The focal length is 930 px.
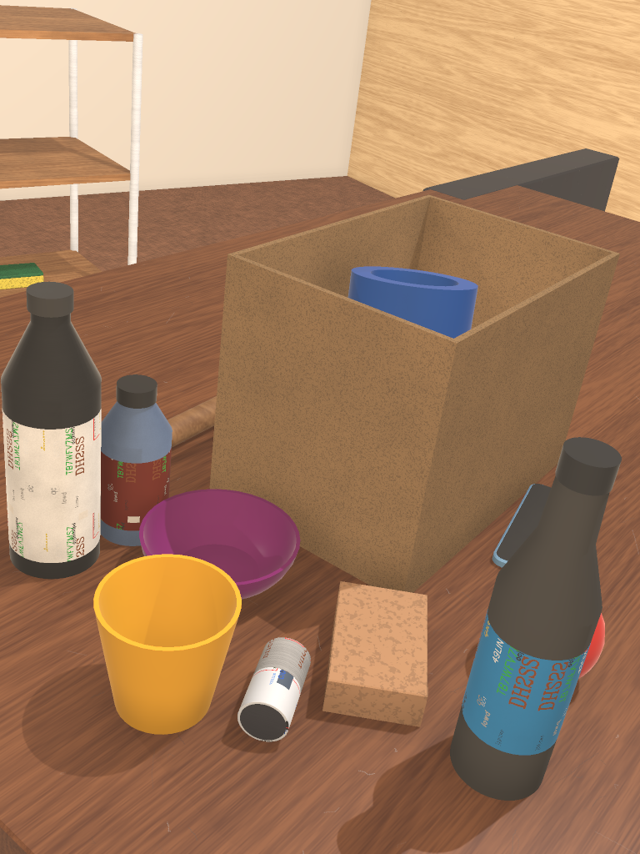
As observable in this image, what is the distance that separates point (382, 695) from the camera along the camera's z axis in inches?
23.66

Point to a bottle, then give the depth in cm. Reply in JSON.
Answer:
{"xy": [133, 459], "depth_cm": 70.0}

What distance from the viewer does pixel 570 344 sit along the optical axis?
2.680ft

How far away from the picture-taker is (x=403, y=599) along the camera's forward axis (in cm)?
67.9

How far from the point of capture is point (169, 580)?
1.997ft

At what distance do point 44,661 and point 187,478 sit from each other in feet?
0.810

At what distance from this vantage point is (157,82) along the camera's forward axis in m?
4.255

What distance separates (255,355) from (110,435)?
0.413 feet

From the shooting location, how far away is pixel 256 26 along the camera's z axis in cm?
442.0

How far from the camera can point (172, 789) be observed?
0.547 meters

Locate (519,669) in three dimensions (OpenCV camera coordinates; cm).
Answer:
(11.1, 13.5, 52.1)

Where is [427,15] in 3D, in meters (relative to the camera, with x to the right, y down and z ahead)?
(0.514, -1.958, 4.451)

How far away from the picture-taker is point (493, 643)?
53.0cm

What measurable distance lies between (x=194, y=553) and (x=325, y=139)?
4.536 m

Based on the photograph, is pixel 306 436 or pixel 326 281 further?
pixel 326 281

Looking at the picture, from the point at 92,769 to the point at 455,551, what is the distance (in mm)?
349

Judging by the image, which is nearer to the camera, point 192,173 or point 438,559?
point 438,559

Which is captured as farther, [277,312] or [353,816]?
[277,312]
